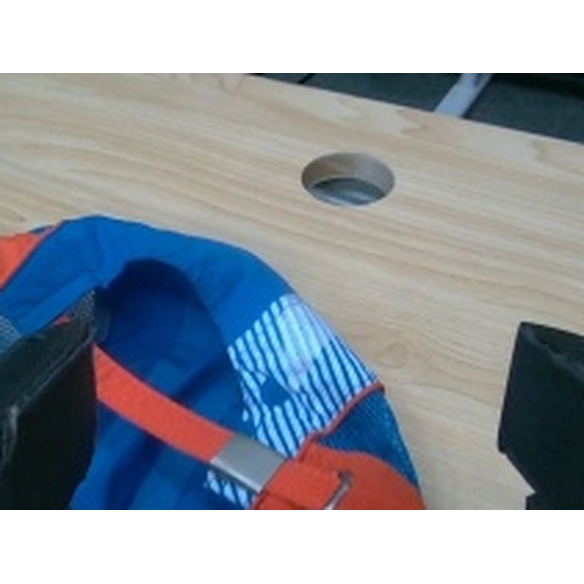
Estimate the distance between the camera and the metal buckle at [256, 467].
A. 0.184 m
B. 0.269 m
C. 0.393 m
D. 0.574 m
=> A
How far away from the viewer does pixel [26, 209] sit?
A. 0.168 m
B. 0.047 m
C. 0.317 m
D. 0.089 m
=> C
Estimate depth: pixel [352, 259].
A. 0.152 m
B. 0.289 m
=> B
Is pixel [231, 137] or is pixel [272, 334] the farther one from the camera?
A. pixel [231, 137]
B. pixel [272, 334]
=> A
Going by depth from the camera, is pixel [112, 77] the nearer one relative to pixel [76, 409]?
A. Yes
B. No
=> B
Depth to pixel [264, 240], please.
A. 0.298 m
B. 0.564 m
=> A
